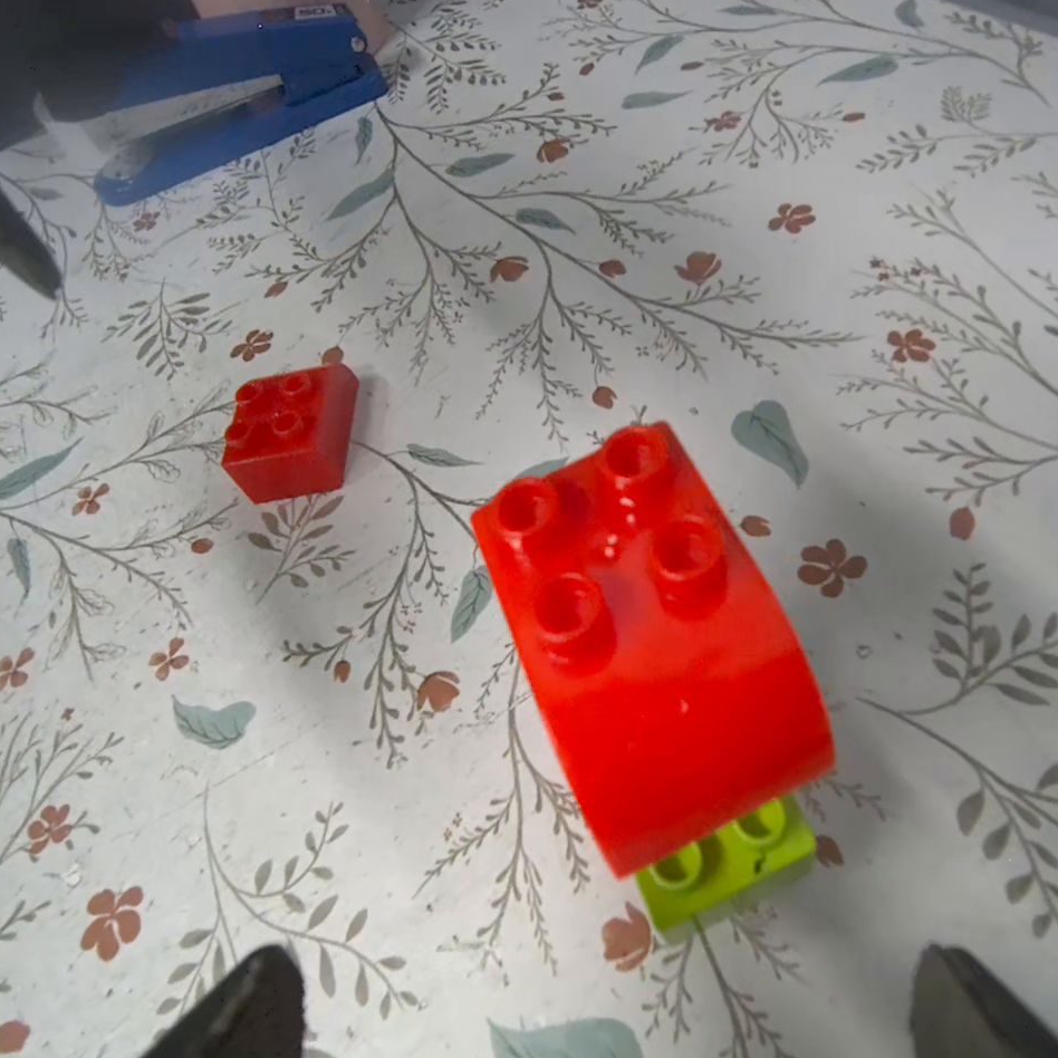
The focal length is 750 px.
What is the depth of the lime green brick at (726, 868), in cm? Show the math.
Physical size ~ 3.1 cm
Opposite edges: (648, 910), (808, 825)
Size in pixels = sqrt((808 - 648)**2 + (910 - 825)**2) = 181 px
Distance from the camera = focal length * physical size / size in pixels = 750 * 3.1 / 181 = 12.8 cm
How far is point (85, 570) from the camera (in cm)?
24.7
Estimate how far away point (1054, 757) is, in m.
0.166
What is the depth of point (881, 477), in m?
0.212
